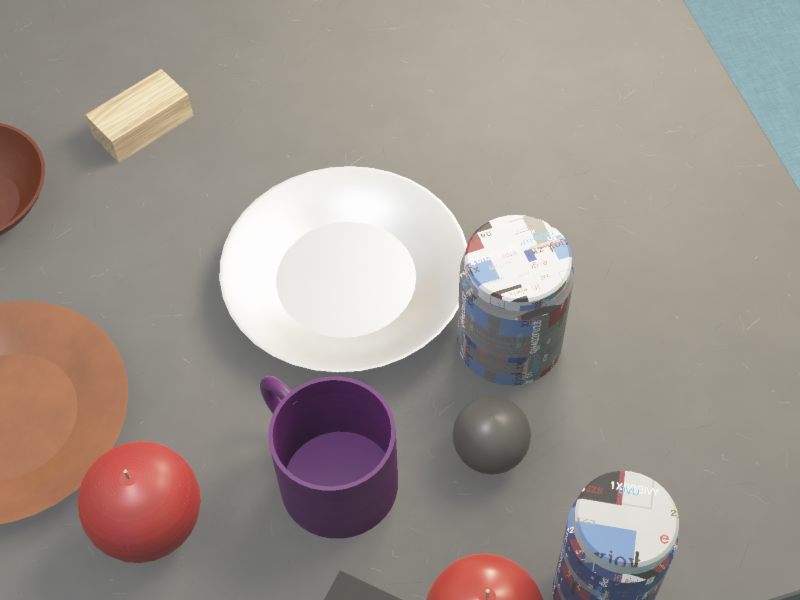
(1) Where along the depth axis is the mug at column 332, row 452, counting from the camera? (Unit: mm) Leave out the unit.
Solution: 918
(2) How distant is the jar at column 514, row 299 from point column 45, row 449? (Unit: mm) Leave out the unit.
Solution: 369
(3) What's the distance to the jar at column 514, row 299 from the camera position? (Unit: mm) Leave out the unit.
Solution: 853
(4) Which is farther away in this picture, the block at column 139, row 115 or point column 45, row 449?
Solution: block at column 139, row 115
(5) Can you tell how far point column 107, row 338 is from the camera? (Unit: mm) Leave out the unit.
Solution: 961
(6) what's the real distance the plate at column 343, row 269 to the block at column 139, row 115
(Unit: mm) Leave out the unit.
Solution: 234
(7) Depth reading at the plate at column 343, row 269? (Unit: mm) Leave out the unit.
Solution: 1009
